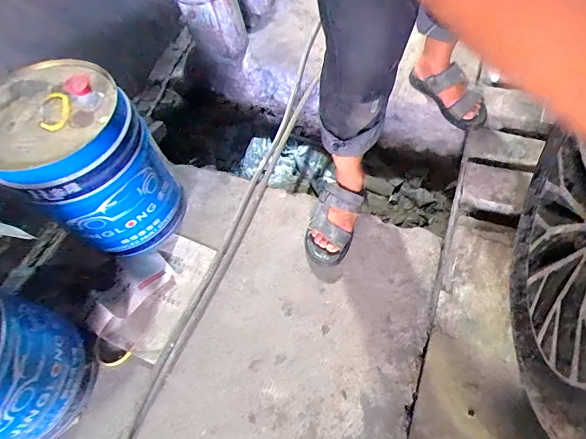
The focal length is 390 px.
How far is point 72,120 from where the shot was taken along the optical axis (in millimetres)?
700

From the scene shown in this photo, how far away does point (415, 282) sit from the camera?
833 millimetres

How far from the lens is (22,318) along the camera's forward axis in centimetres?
69.5

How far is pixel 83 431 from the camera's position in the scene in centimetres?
77.1

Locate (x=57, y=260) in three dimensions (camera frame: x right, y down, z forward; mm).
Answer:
(-574, 100, 1008)

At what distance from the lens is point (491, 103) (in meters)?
1.00

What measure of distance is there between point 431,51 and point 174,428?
103.7cm

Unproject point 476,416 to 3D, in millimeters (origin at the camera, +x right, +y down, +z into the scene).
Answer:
(343, 368, 698)

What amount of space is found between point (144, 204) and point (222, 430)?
475mm

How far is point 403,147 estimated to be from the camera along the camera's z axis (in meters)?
1.22

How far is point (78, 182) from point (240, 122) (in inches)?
31.64

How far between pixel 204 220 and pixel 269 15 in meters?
0.75

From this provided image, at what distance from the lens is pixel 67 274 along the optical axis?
969 mm

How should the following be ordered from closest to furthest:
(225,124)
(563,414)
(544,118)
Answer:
1. (563,414)
2. (544,118)
3. (225,124)

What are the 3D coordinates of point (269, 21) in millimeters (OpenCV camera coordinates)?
(-75, -644, 1272)

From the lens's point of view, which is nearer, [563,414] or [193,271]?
[563,414]

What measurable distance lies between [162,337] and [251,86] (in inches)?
31.74

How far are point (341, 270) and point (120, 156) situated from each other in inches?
19.48

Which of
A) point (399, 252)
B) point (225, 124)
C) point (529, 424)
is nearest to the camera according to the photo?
point (529, 424)

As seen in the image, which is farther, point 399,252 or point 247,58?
point 247,58

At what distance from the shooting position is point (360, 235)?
2.951 ft

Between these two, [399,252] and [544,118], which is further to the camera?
[544,118]

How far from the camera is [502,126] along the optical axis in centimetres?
98.4
